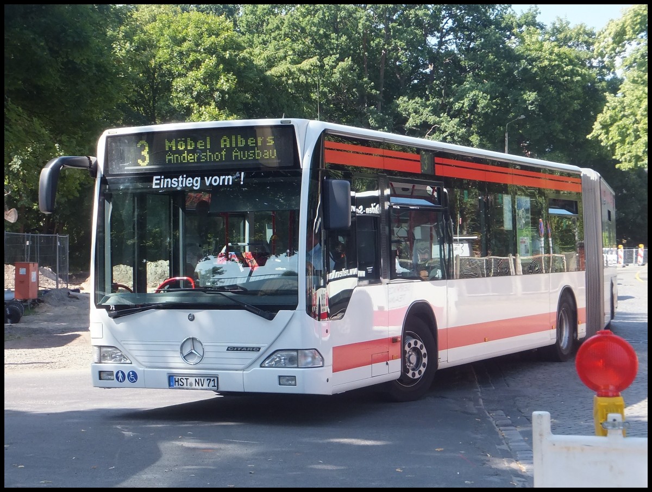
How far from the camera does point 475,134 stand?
156 feet

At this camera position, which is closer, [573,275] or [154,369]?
[154,369]

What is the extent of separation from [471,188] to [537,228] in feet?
7.75

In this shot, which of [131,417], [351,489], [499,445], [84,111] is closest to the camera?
[351,489]

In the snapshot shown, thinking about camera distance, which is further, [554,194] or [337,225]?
[554,194]

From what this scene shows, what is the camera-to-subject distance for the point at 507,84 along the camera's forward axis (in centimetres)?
4919

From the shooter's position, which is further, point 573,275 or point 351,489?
point 573,275

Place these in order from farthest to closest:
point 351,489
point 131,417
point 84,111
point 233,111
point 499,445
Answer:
point 233,111
point 84,111
point 131,417
point 499,445
point 351,489

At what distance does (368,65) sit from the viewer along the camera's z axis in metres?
48.0

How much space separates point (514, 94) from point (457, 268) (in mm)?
39301

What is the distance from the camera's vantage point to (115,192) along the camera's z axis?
9.27 meters

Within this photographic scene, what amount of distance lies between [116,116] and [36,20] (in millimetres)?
14673

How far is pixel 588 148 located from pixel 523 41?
26.0 ft

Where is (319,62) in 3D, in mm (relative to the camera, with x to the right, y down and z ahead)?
(-310, -9092, 44125)

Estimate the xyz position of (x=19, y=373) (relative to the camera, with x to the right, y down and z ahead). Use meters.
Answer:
(-4.90, 2.04, 14.23)

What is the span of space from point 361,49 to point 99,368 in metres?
39.7

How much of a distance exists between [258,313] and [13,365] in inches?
327

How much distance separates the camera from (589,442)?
15.6 feet

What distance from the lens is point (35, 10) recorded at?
873 cm

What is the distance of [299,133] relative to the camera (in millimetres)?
8789

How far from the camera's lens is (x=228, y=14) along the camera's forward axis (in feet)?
183

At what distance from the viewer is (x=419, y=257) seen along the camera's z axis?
10.4 meters

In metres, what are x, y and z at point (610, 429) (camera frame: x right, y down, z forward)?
(1.51, 0.97, 4.73)
